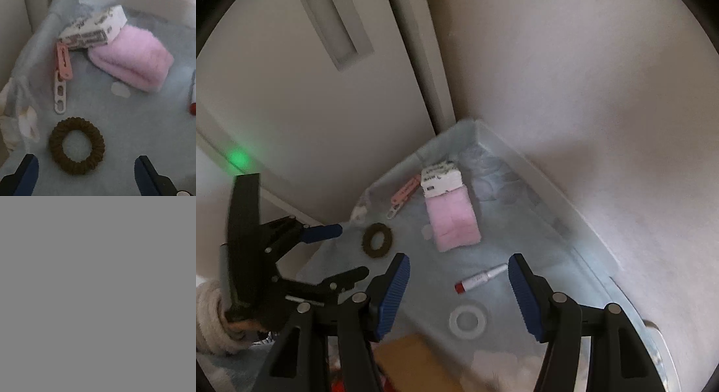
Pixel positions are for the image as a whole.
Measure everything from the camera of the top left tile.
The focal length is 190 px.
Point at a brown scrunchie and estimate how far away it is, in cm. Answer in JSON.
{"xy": [77, 146], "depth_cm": 17.0}
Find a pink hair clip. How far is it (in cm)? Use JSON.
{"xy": [63, 59], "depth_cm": 19.7}
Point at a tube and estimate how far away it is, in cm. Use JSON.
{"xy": [195, 96], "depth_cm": 19.6}
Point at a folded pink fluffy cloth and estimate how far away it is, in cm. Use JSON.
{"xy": [131, 59], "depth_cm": 18.7}
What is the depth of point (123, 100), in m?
0.191
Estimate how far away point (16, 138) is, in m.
0.162
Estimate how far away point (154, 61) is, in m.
0.185
